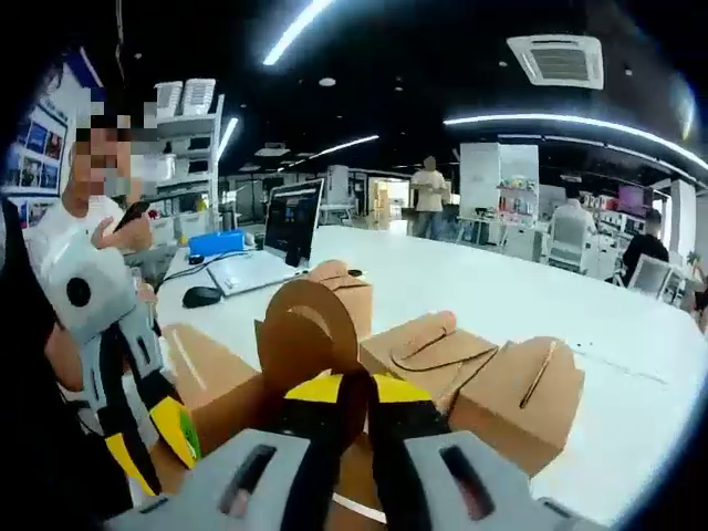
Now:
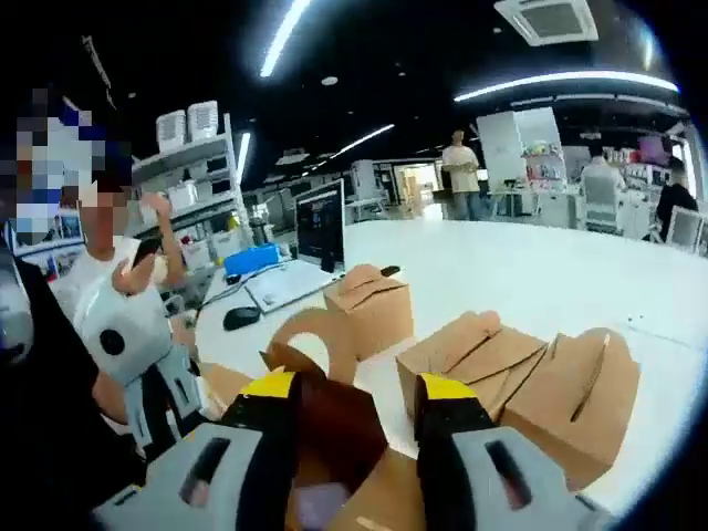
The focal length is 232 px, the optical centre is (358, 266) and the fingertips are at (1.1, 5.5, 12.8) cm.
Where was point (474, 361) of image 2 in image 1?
[430, 352]
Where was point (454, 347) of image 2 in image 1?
[412, 340]
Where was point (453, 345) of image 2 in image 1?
[412, 338]
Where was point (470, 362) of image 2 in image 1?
[427, 353]
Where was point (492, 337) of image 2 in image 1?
[449, 336]
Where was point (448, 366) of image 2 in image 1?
[407, 354]
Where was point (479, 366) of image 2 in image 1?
[435, 357]
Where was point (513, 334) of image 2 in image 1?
[468, 336]
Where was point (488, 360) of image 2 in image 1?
[444, 353]
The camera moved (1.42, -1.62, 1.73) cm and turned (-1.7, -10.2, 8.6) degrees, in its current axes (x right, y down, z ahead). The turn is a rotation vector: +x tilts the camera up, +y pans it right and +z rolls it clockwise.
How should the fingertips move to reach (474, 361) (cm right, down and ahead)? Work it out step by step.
Same point in image 1: (430, 352)
Lens distortion: too large to triangulate
Estimated depth ≈ 14.4 cm
Right of the camera ≈ 8.4 cm
Down from the camera ≈ 6.9 cm
From the fingertips = (right, down, depth) - fingertips = (8.4, 6.9, 14.4) - (1.1, 5.5, 12.8) = (7.3, 1.4, 1.6) cm
Would closing now pinch that exact spot? no
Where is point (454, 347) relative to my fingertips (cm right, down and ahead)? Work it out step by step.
Same point in image 1: (412, 340)
Lens distortion: too large to triangulate
Estimated depth ≈ 16.7 cm
Right of the camera ≈ 7.7 cm
Down from the camera ≈ 6.6 cm
From the fingertips = (right, down, depth) - fingertips = (7.7, 6.6, 16.7) - (1.1, 5.5, 12.8) = (6.6, 1.1, 3.9) cm
Would closing now pinch that exact spot? no
